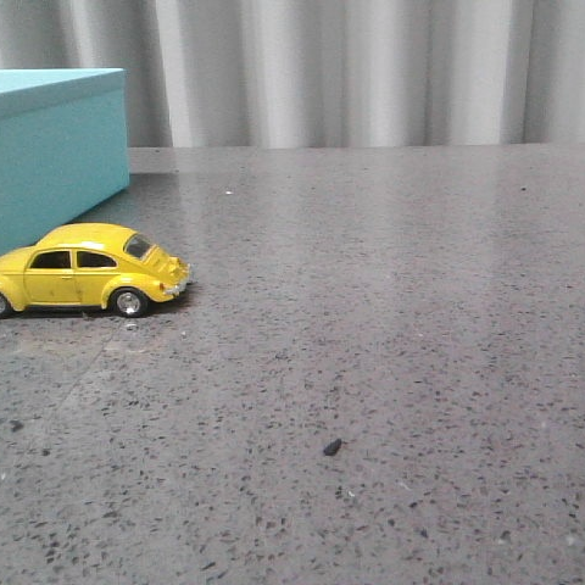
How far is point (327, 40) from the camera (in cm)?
73.5
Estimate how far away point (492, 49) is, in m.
0.683
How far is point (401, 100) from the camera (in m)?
0.706
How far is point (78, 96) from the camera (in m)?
0.444
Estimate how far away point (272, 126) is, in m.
0.721
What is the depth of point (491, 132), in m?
0.712
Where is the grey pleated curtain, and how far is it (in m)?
(199, 72), 0.708 m
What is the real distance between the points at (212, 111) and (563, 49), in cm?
43.4
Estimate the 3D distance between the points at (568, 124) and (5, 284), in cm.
65.7
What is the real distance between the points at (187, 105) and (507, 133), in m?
0.385
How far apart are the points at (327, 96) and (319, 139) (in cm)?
5.3
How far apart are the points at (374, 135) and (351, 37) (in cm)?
13.9
